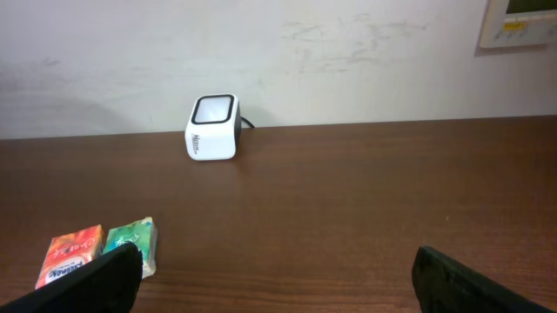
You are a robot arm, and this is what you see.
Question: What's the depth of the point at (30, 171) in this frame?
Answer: 54.5 centimetres

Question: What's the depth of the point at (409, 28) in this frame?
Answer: 50.6 centimetres

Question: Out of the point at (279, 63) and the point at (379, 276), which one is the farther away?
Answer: The point at (279, 63)

